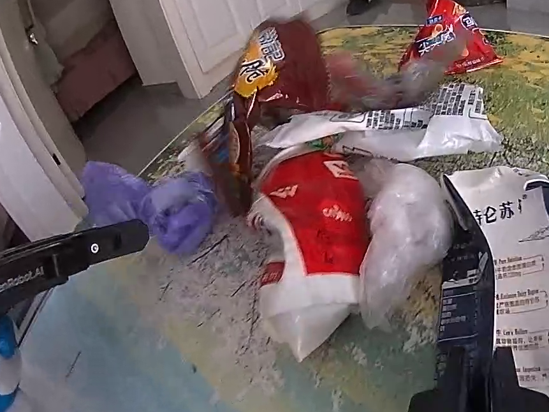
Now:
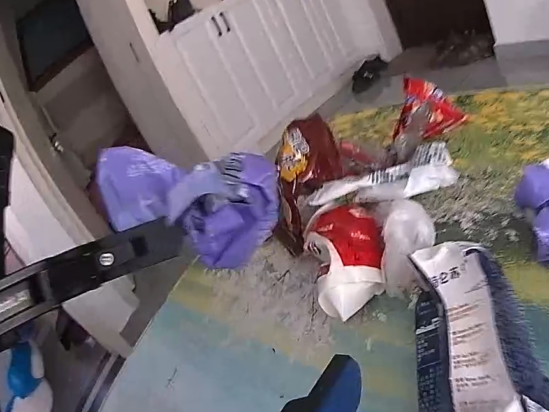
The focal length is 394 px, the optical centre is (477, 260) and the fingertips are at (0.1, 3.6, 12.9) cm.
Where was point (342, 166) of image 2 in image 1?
[325, 92]
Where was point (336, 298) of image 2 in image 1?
[287, 325]
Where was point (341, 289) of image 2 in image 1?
[296, 312]
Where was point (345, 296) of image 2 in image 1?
[302, 324]
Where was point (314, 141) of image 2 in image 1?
[293, 49]
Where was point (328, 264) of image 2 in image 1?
[281, 261]
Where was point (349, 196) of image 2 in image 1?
[328, 140]
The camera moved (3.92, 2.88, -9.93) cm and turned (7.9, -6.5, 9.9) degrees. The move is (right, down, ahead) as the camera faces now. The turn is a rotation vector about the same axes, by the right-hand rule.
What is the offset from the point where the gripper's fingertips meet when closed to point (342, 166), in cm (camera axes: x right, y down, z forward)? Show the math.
Match in image 1: (325, 92)
Lens distortion: too large to triangulate
Estimated depth ≈ 30.7 cm
Right of the camera ≈ -11.2 cm
Down from the camera ≈ -7.8 cm
From the fingertips = (right, down, depth) - fingertips = (-11.2, -7.8, 30.7) - (0.1, 3.6, 12.9) = (-11.3, -11.4, 17.8) cm
Between the fingers? no
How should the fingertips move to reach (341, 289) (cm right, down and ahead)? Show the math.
Match in image 1: (296, 312)
Lens distortion: large, but it has little effect on this depth
Without the rotation = (296, 312) rotated by (-7.9, 6.5, -9.9) degrees = (359, 392)
Disparity in y = 392 - 289 = 103 px
Pixels from centre = 392 - 260 = 132 px
Depth = (focal length · move down - pixels from centre · move ahead) / disparity = (394 · 2.88 - 132 · (-9.93)) / 103 = (1134.72 - (-1310.76)) / 103 = 2445.48 / 103 = 23.7 cm
Right of the camera ≈ -8.5 cm
Down from the camera ≈ 1.8 cm
From the fingertips = (right, down, depth) - fingertips = (-8.5, 1.8, 23.7) - (0.1, 3.6, 12.9) = (-8.6, -1.8, 10.8) cm
Between the fingers? no
